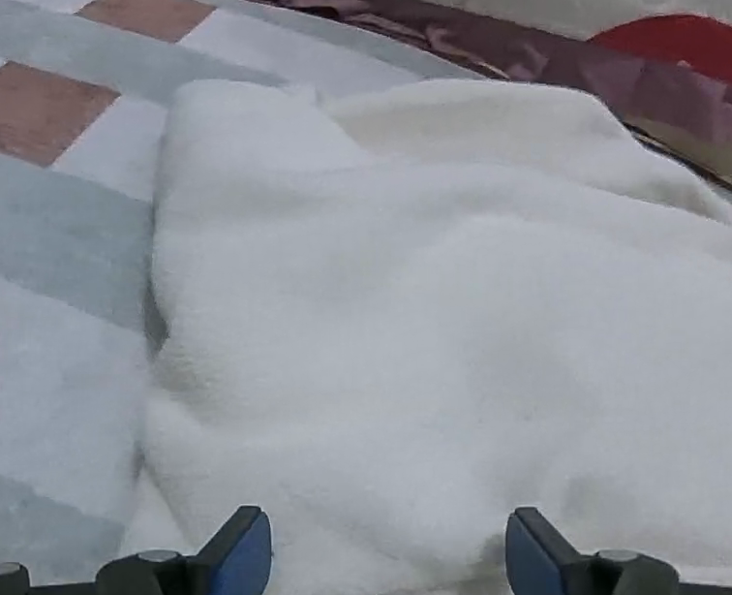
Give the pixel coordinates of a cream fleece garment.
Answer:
[473,337]

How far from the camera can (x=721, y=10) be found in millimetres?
409

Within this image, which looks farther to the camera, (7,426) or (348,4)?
(348,4)

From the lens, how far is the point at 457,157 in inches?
12.27

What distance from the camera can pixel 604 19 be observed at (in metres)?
0.43

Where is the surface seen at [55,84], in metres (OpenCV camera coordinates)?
(-0.150, -0.105, 0.320)

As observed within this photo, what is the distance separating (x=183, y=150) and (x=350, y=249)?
3.10 inches

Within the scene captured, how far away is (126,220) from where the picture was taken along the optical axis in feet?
0.89

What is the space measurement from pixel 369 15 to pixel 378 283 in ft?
1.04

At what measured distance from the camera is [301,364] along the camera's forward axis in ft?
0.61

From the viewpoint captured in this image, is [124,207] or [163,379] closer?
[163,379]

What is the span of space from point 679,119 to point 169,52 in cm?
33.8

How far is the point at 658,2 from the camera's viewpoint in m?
0.42

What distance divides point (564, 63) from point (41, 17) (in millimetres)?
334

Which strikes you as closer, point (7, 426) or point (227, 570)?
point (227, 570)

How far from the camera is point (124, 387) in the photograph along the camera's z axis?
220 mm

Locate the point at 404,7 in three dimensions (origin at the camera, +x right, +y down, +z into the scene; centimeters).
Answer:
(2.5, -19.7, 46.4)

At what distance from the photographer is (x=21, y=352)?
0.708 feet
